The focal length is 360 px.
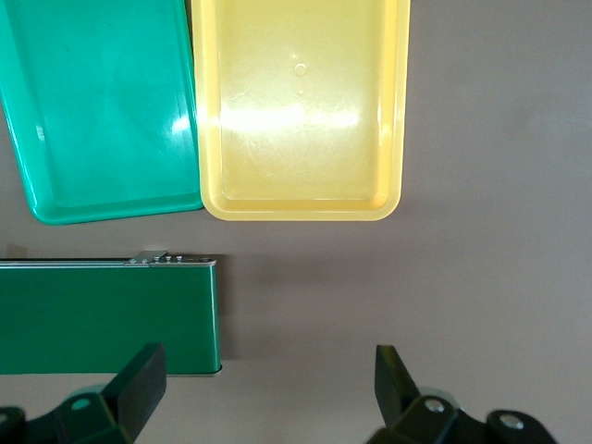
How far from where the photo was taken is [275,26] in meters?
0.458

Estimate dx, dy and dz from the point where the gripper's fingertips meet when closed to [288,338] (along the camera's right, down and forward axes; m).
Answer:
(-0.005, 0.114, 0.378)

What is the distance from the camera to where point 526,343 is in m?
0.542

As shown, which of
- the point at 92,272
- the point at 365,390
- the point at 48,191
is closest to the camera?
the point at 92,272

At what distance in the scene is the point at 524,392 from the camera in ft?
1.832

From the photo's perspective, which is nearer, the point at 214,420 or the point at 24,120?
the point at 24,120

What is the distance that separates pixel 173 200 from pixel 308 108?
0.729 ft

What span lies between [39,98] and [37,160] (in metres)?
0.083

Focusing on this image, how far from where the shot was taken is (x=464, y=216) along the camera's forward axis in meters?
0.505

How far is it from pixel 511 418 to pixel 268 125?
0.439 metres

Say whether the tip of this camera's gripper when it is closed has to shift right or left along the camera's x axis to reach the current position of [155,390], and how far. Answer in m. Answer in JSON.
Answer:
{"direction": "left", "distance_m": 0.045}

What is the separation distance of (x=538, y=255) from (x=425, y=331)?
197 mm

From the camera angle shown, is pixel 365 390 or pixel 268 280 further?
pixel 365 390

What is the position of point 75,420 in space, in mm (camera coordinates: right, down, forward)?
(-62, 55, 98)

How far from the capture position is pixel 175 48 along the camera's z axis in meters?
0.463

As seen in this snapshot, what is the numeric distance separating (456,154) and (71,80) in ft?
1.731

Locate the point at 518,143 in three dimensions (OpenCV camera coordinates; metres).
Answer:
(0.301, -0.109, 0.486)

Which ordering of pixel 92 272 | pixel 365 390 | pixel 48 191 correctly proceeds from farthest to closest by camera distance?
pixel 365 390 > pixel 48 191 > pixel 92 272

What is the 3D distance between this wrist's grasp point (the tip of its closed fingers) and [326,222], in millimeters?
353

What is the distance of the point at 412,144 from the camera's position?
1.595ft

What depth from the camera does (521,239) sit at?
20.12 inches

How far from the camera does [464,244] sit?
0.513 metres

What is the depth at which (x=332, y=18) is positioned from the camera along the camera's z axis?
456 millimetres

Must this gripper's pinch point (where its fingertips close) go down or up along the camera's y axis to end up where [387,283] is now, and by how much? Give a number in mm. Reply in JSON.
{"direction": "down", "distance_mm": 28}

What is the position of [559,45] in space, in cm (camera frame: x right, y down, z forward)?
(33.9, -23.1, 46.1)

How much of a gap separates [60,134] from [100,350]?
298mm

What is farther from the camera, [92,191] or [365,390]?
[365,390]
